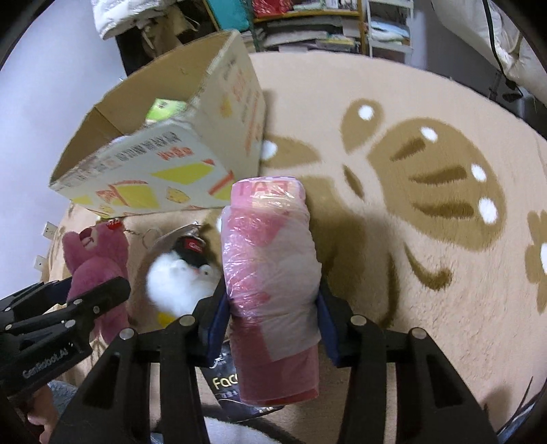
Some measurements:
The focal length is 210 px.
Operator: How far away does the spot at (249, 288) sit from the point where this was shot?
[A] 0.140 meters
[B] 0.098 meters
Robot: B
Operator: Please verify whether the lens is less than 0.054 meters from the spot at (408, 274).
[A] No
[B] Yes
Robot: A
Operator: Looking at this photo, what's the depth of the spot at (208, 102)?
[A] 0.026 meters
[B] 0.100 meters
[C] 0.064 meters
[D] 0.041 meters
Robot: B
Operator: depth from camera for the spot at (424, 119)
[A] 0.082 meters
[B] 0.038 meters
[C] 0.176 meters
Robot: C
Operator: Camera distance of the spot at (290, 140)?
[A] 0.204 meters
[B] 0.416 meters
[C] 0.291 meters
Robot: A
Operator: In this photo, does the spot at (443, 157) lie less than 0.09 meters from the point the shot was taken from?
[A] No
[B] Yes
Robot: A
Operator: Find the real distance, not the image one, between the spot at (109, 109) and the spot at (249, 288).
[A] 1.232 meters
[B] 0.629 meters
[C] 0.321 meters
Robot: C
